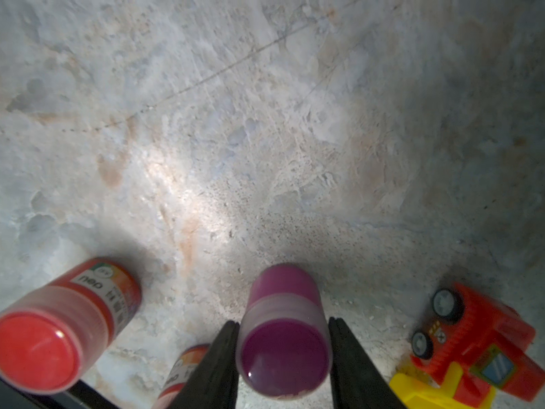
pixel of the red-and-yellow toy car - (471, 353)
the spot at (312, 73) distance to camera - 0.088 m
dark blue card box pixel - no dark blue card box visible
